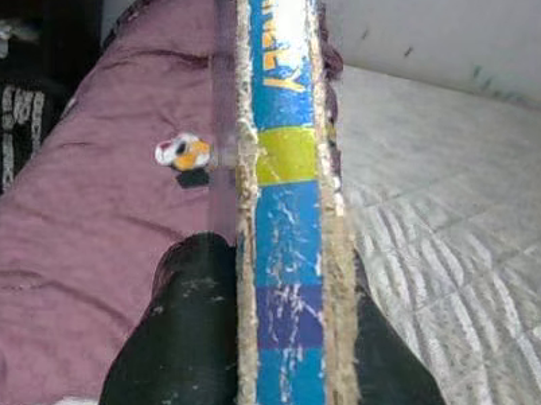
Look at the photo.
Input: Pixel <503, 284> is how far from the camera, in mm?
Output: 775mm
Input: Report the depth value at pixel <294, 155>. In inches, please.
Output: 2.6in
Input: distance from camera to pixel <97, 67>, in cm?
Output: 103.6cm
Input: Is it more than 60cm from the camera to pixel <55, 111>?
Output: yep
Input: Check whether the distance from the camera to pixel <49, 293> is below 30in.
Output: yep
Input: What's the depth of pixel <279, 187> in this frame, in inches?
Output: 2.5in
